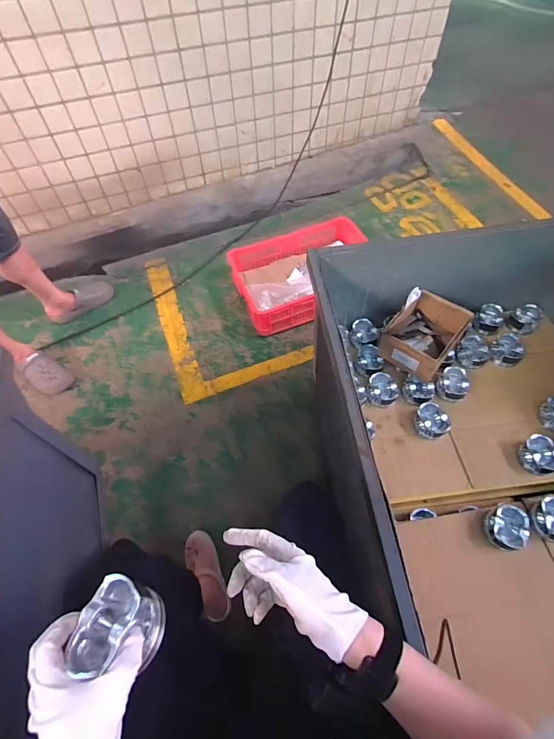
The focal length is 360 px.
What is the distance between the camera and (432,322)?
960 mm

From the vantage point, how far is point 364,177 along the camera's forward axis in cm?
203.2

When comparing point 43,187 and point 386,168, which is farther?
point 386,168

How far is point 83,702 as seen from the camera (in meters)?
0.30

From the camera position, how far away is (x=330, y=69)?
164.2 centimetres

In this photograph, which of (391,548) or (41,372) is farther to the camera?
(41,372)

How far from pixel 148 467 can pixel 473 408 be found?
1015mm

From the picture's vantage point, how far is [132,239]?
1.86 metres

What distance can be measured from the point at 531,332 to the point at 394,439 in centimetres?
49.3

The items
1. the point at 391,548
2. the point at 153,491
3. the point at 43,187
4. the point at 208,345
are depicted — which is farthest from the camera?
the point at 43,187

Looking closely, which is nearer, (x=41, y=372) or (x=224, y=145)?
(x=41, y=372)

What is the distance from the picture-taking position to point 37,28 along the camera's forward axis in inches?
51.76

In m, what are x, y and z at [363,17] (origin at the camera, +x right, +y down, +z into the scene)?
(0.379, -1.539, 1.579)

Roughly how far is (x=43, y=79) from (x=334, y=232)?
1.32 m

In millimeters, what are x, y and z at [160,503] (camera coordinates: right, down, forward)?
(-379, 435, 1172)

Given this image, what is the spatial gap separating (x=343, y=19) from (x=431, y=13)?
0.44 m

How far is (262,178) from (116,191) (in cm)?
77.1

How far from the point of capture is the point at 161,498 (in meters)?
1.18

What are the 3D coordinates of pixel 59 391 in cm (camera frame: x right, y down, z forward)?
(-87.0, 8.9, 144.4)

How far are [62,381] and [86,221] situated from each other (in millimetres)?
964

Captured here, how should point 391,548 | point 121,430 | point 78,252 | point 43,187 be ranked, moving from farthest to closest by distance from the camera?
point 78,252, point 43,187, point 121,430, point 391,548

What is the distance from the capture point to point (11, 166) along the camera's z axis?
161.4 cm

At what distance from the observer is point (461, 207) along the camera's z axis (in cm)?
181.8
